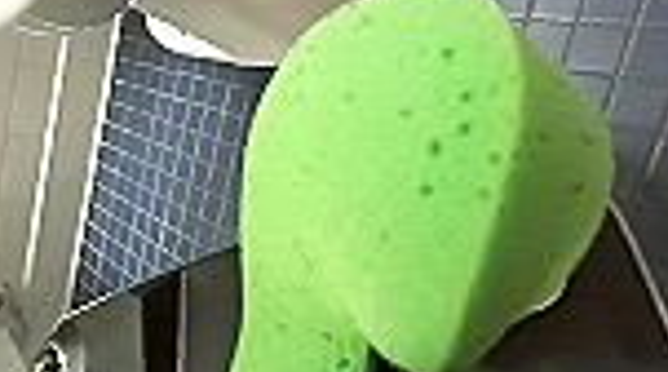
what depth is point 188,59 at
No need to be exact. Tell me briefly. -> The depth of point 188,59 is 31 in.
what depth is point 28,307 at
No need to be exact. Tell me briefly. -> The depth of point 28,307 is 38 in.
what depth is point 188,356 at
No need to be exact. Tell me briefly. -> The depth of point 188,356 is 16 in.
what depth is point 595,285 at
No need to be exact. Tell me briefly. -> The depth of point 595,285 is 8 in.
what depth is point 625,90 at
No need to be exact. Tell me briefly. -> The depth of point 625,90 is 16 in.
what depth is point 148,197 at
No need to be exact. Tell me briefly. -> The depth of point 148,197 is 34 in.
